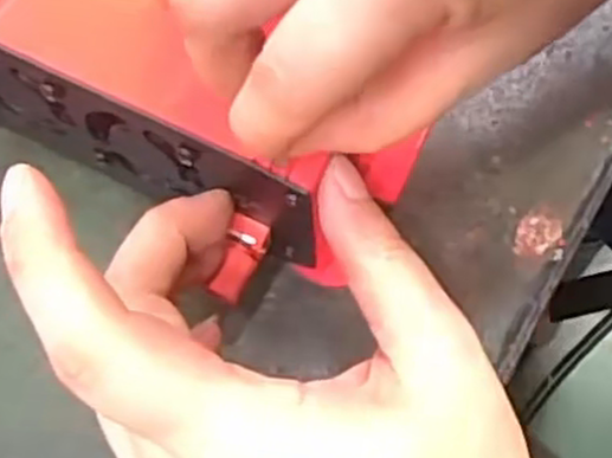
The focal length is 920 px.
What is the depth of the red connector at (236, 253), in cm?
25.7
